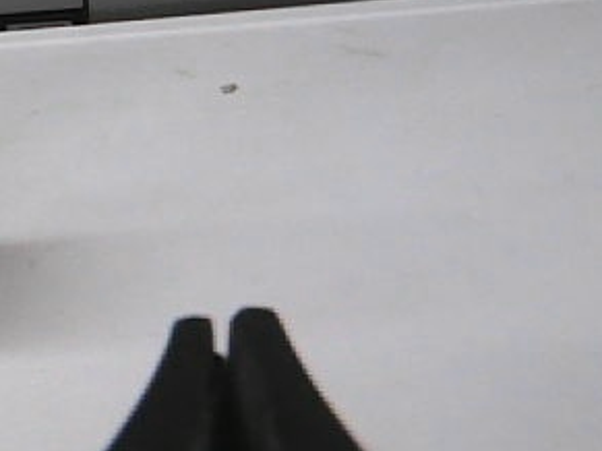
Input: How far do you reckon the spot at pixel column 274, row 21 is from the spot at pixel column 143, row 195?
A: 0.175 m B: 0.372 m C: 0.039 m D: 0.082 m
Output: A
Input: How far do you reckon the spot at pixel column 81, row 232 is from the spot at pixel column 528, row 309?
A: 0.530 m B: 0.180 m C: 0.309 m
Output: B
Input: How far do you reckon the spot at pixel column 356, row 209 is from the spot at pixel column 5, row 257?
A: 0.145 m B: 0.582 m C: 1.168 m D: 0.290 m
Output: A
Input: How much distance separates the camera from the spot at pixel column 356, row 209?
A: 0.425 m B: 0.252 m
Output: A
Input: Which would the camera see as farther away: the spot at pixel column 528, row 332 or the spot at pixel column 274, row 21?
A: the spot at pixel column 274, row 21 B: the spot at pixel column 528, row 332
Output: A
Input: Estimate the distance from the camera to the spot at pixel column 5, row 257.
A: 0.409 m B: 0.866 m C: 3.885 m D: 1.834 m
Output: A
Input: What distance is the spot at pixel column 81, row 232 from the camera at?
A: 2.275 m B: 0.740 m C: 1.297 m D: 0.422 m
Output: D
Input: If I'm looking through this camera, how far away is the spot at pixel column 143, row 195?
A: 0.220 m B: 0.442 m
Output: B
